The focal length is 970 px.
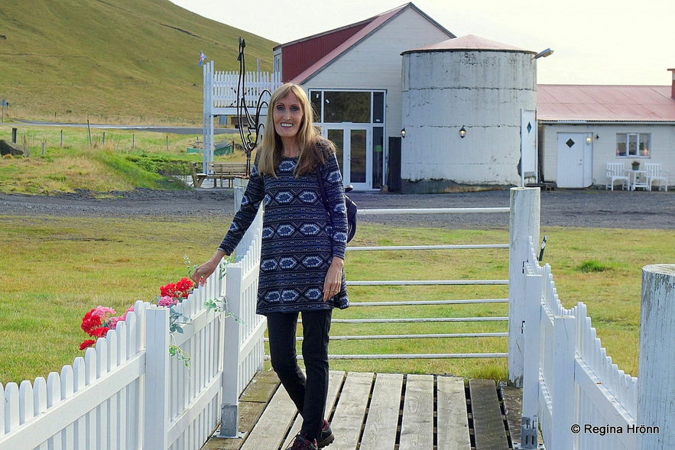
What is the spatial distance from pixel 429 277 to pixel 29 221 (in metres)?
9.36

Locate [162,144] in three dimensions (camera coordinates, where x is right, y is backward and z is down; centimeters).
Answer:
(-940, -5194, -435)

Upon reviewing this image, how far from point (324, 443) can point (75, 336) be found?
4.63 meters

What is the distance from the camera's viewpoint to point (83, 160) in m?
31.7

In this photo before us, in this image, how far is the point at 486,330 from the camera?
33.3ft

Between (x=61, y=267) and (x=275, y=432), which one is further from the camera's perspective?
(x=61, y=267)

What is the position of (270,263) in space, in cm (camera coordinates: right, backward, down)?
(-30, -443, 17)

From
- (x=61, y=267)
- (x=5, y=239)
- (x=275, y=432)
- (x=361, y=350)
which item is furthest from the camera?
(x=5, y=239)

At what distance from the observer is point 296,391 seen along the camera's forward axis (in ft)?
15.5

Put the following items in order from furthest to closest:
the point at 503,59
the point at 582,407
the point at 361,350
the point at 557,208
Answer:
the point at 503,59 > the point at 557,208 > the point at 361,350 > the point at 582,407

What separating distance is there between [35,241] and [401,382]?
11356 millimetres

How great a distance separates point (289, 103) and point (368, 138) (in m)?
29.4

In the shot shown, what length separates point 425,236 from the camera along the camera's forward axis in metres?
18.4

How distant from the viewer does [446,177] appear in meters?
32.2

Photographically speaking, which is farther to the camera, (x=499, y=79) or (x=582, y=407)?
(x=499, y=79)

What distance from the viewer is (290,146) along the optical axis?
4512 millimetres

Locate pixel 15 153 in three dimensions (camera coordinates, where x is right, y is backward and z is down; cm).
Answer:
(-1106, -3325, -247)

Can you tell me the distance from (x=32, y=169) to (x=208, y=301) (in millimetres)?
26627

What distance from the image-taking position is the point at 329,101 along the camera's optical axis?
33094 mm

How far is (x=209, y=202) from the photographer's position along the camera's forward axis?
84.8 ft

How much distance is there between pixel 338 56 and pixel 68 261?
20.1 metres

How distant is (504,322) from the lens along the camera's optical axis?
35.4ft
